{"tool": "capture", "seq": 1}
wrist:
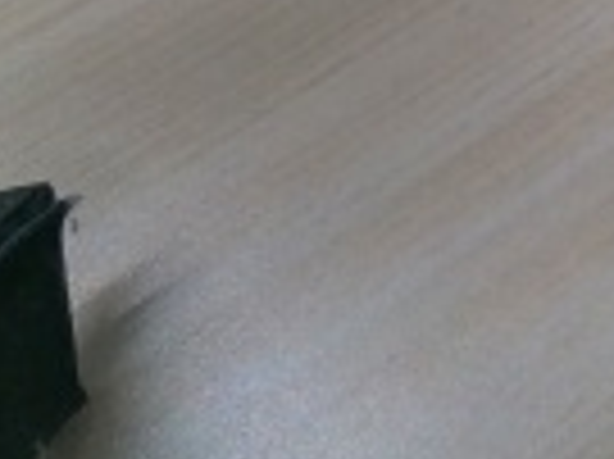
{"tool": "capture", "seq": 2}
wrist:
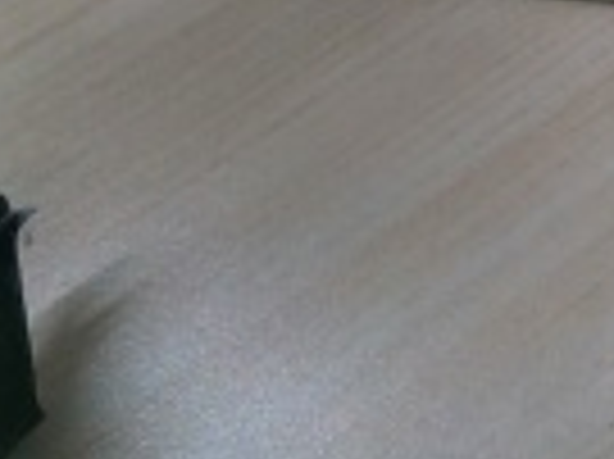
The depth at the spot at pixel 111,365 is 0.10 meters.
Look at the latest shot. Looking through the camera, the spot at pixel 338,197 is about 0.11 meters away.
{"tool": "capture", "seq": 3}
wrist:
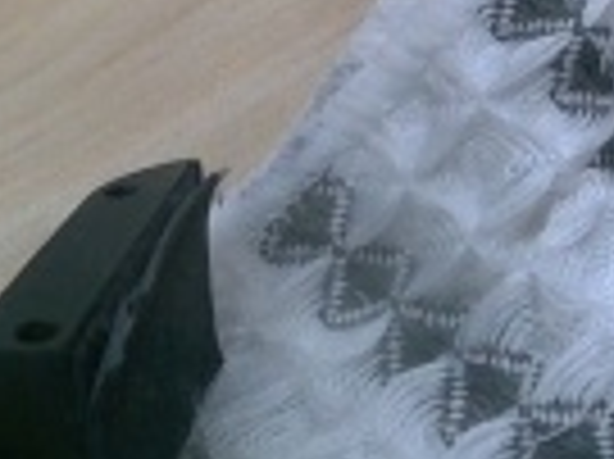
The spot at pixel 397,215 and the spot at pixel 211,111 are 0.05 meters apart.
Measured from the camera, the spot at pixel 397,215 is 0.09 meters away.
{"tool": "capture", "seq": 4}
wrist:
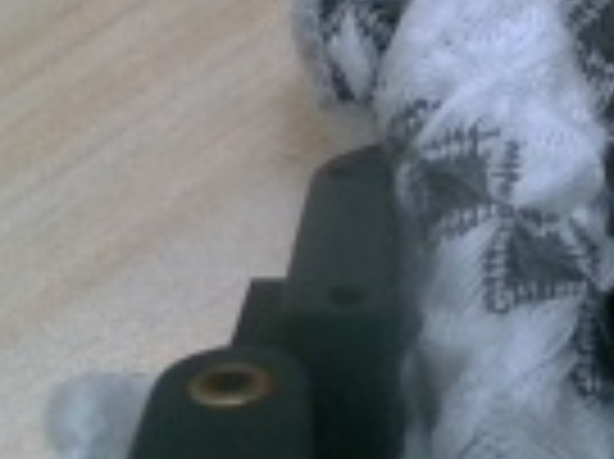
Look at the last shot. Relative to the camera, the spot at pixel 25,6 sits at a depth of 0.13 meters.
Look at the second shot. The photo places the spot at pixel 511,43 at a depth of 0.12 meters.
